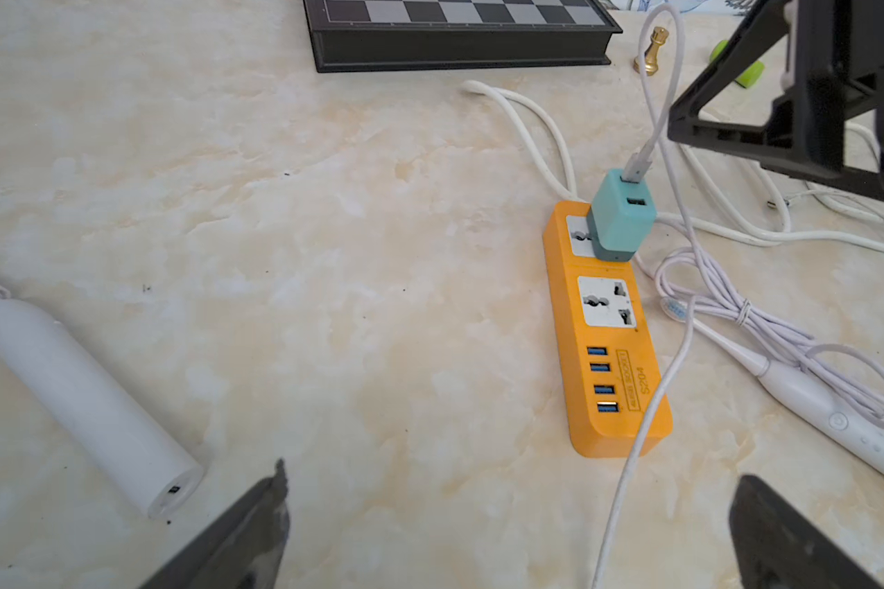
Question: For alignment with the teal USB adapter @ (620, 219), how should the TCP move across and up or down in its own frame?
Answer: 6.7 centimeters right, 3.0 centimeters down.

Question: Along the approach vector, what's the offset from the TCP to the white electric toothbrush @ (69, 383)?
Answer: Roughly 9.9 centimeters.

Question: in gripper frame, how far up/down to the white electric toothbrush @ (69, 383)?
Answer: 6.2 centimeters down.

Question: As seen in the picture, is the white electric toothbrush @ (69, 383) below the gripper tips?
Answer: No.

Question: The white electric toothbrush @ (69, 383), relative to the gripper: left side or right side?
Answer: Left.

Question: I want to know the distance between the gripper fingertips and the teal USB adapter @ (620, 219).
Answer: Roughly 21.1 centimeters.

